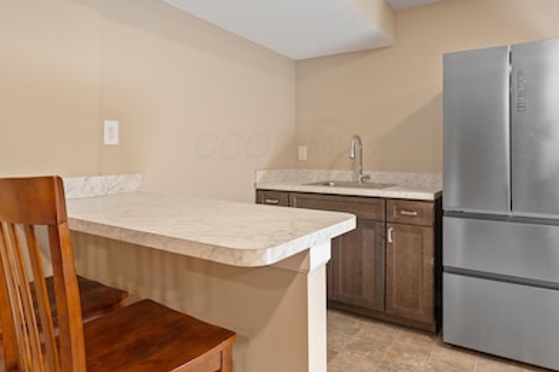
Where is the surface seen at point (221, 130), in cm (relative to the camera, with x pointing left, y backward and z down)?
(42, -276, -41)

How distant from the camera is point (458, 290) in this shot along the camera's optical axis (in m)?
2.32

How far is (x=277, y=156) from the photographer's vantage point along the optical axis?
11.2 feet

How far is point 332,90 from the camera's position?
3402mm

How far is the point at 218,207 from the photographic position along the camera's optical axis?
1538mm

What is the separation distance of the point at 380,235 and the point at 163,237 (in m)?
1.86

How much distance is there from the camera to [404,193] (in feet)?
8.21

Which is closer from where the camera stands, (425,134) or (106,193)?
(106,193)

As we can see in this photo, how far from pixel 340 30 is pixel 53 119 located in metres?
1.93

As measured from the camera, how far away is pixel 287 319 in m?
1.25

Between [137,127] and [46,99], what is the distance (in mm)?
514

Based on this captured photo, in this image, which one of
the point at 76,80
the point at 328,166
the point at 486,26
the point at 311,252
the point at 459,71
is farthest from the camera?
the point at 328,166

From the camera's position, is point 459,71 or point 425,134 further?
point 425,134

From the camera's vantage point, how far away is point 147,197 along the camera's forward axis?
6.30 feet

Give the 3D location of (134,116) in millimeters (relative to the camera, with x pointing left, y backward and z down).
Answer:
(817, -2145, -403)

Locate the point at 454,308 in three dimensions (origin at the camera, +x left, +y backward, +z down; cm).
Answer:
(-103, -233, 71)

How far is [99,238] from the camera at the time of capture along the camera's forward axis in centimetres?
179

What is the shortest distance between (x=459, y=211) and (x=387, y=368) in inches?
38.0

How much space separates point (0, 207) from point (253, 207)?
82 centimetres

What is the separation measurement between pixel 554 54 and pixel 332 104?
177 centimetres

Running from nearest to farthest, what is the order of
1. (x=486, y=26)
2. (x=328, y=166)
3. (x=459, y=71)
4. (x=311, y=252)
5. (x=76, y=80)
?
(x=311, y=252) < (x=76, y=80) < (x=459, y=71) < (x=486, y=26) < (x=328, y=166)

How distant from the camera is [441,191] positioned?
2.60 m

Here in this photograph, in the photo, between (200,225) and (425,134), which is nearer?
(200,225)
